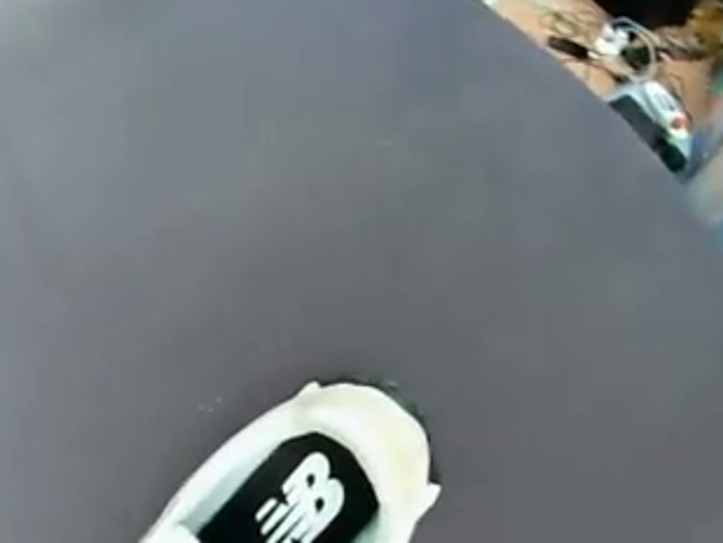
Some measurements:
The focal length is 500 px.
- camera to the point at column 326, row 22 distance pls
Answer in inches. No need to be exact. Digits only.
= 16
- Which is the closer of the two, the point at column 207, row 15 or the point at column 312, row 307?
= point at column 312, row 307
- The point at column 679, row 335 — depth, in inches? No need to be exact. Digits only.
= 11
